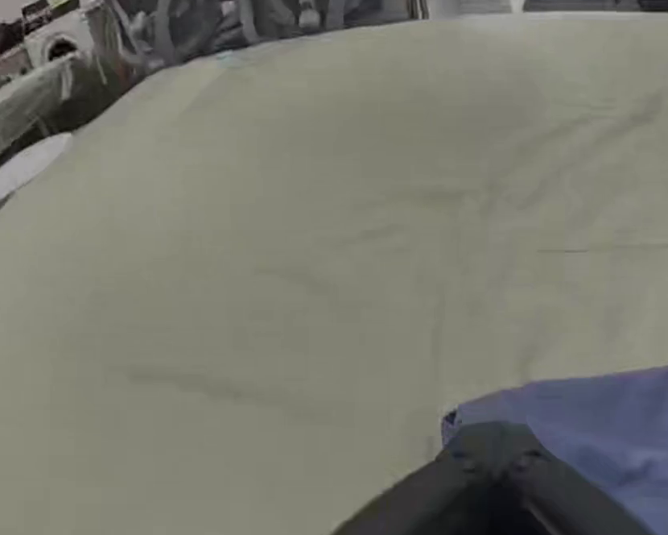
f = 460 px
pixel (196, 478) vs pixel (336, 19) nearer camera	pixel (196, 478)
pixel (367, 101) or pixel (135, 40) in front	pixel (367, 101)
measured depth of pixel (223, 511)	22.7 cm
